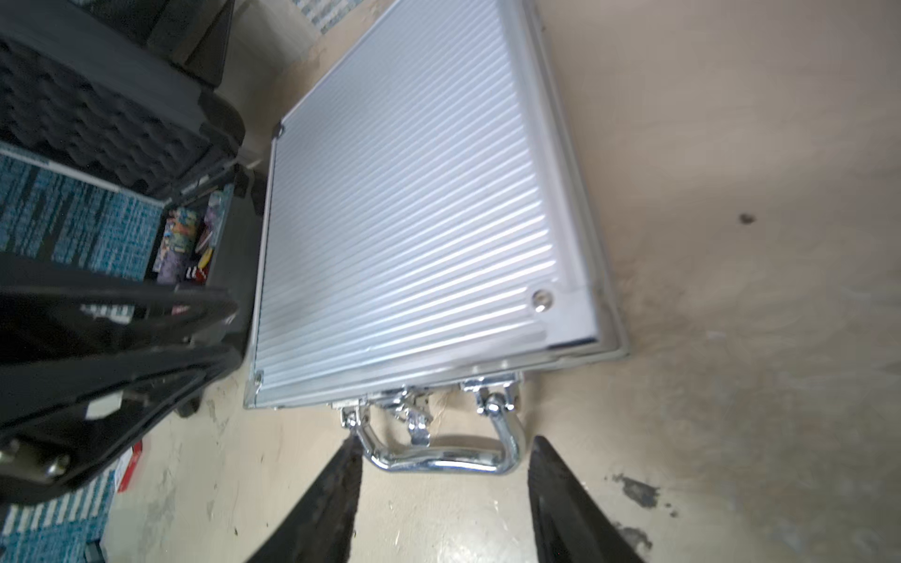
Q1. Robot, how far up or down in your own frame do you need to shift to line up with the handle?
A1. down: 0.068 m

Q2. How far up or down in the gripper frame must the TCP shift to be aligned with the ribbed silver case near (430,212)?
A2. up: 0.051 m

Q3. Distance the end effector must still advance to draw even with the ribbed silver case?
A3. around 0.072 m

